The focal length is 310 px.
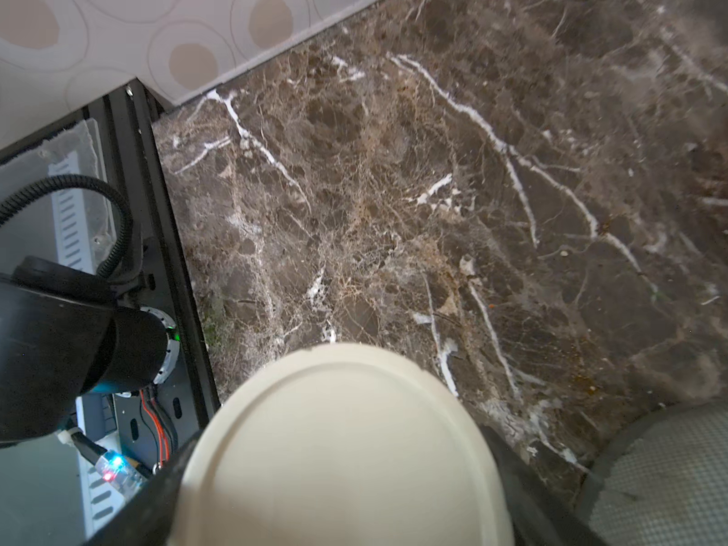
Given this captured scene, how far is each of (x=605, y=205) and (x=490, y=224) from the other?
0.089 metres

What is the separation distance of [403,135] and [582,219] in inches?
6.51

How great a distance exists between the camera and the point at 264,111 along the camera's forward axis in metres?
0.323

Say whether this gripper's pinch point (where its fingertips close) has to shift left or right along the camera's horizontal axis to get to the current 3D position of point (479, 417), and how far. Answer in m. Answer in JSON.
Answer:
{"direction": "right", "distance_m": 0.089}

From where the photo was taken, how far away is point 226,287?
275mm

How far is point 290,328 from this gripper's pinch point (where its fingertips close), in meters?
0.175

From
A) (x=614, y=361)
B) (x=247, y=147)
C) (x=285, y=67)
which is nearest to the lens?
(x=614, y=361)

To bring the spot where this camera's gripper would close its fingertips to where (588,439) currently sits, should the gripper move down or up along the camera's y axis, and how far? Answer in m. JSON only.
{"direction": "down", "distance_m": 0.056}

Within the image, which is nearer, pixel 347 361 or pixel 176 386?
pixel 347 361

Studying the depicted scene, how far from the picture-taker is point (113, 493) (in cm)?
23.5

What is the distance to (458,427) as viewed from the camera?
0.256ft

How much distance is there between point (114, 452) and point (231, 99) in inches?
13.15

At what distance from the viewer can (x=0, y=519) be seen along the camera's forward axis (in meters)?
0.238

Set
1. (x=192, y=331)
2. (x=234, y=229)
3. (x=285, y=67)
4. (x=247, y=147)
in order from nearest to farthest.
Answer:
(x=192, y=331) < (x=234, y=229) < (x=247, y=147) < (x=285, y=67)

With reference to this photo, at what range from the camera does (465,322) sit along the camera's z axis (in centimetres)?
24.7

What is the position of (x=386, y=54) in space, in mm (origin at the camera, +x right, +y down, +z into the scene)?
(22, -216, 324)

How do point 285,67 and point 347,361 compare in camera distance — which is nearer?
point 347,361

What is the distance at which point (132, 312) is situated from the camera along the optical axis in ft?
0.738

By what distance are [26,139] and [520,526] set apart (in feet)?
1.881

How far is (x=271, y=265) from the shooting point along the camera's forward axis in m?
0.277

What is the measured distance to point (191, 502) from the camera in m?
0.068

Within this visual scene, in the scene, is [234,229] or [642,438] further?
[234,229]

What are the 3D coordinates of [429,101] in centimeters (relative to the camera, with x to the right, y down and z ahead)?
(6.3, -15.7, 30.3)

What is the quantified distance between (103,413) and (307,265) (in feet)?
0.709

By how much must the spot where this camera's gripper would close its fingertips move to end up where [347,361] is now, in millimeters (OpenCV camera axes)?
(1, -28, -14)

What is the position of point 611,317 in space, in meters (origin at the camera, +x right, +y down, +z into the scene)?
(0.181, 0.030, 0.238)

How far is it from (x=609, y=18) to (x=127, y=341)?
0.495 metres
